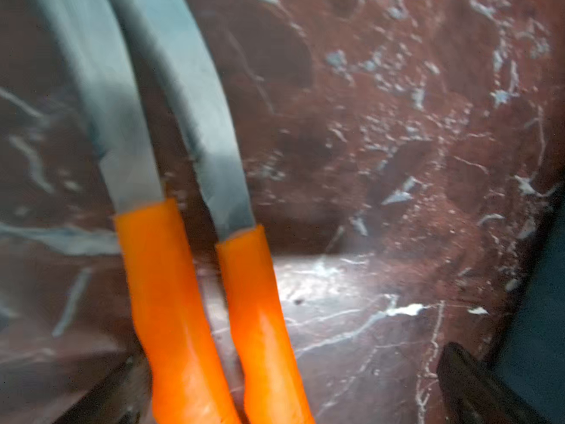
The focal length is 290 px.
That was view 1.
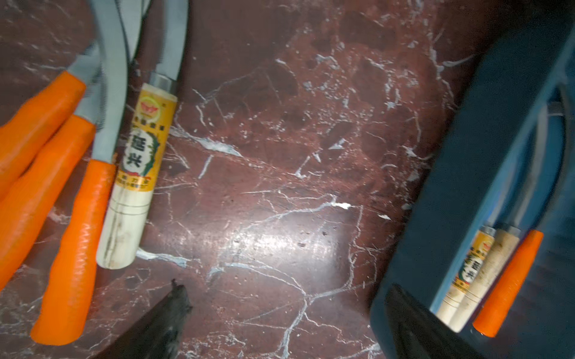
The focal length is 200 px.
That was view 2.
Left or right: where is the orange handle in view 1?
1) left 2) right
1
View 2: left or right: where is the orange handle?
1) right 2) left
2
